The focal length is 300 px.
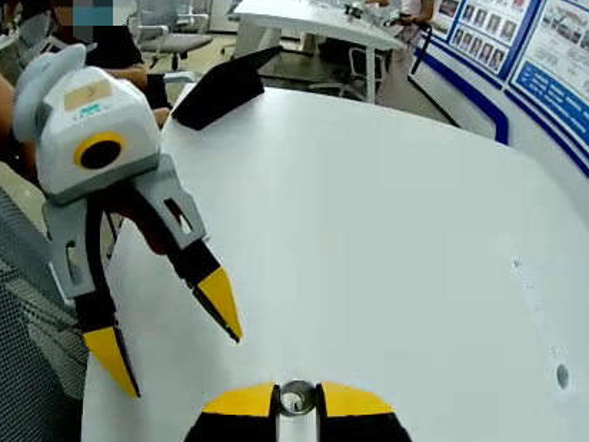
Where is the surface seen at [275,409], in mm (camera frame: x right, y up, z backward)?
(-6, -58, -80)

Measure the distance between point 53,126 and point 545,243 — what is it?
2.455 feet

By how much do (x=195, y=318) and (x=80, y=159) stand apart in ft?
0.617

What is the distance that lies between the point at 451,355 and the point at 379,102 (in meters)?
2.517

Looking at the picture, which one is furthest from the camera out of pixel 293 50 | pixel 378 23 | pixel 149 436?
pixel 293 50

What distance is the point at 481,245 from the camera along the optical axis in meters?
0.417

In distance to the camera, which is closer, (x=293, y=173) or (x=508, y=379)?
(x=508, y=379)

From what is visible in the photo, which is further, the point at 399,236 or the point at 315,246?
the point at 399,236

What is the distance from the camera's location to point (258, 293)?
0.964 ft

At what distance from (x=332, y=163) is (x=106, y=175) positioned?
372 millimetres

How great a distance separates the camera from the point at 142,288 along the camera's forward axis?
0.888 feet

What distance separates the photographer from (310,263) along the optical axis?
33.2 centimetres

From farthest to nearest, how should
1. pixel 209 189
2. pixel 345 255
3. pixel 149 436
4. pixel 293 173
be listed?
1. pixel 293 173
2. pixel 209 189
3. pixel 345 255
4. pixel 149 436

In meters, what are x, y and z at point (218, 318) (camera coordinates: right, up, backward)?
(-0.049, -0.061, -0.180)

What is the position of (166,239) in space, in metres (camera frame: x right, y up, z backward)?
(-0.082, -0.011, -0.181)

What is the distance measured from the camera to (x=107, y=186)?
0.162 meters

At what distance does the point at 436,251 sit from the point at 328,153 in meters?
0.235

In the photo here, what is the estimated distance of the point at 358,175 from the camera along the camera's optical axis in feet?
1.531

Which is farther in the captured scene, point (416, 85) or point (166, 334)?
point (416, 85)

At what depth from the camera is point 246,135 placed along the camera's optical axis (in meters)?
0.492

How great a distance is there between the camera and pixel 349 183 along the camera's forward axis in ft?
1.466

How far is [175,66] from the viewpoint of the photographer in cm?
206.3

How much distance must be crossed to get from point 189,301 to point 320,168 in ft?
0.935
